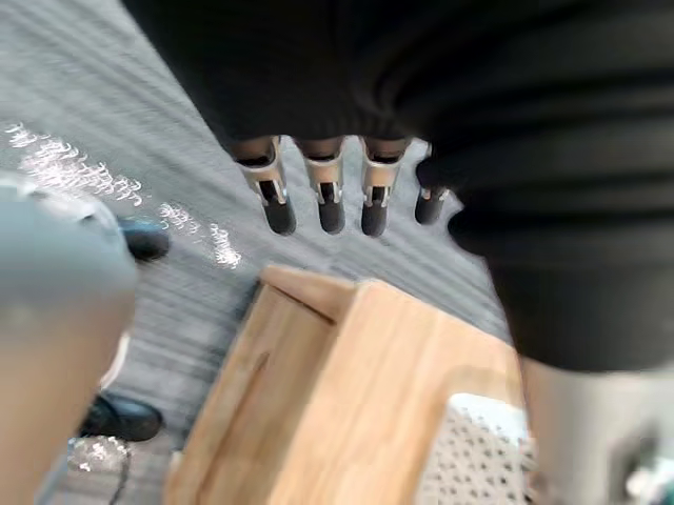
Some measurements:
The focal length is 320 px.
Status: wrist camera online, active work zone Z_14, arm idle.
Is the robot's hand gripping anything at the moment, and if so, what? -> No, nothing.
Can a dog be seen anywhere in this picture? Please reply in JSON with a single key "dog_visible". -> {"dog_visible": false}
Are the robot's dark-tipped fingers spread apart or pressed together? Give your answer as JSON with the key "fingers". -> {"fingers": "spread apart"}
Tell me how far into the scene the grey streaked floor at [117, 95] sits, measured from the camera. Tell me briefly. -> 53.8 centimetres from the camera.
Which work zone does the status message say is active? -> Z_14
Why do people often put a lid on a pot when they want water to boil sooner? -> The lid traps heat and steam, so the water warms up faster.
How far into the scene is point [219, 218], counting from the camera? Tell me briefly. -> About 60.0 centimetres.
